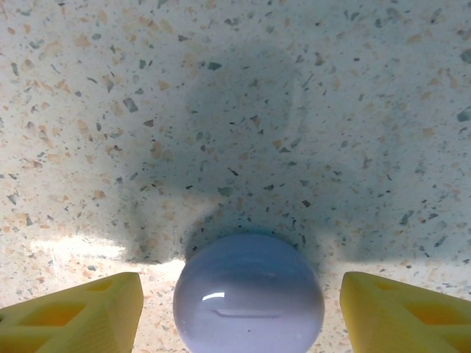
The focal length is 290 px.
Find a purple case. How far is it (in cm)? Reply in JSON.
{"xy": [249, 293], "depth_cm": 8.1}
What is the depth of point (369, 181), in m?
0.094
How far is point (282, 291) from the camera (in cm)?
8.2
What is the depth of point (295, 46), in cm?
8.3
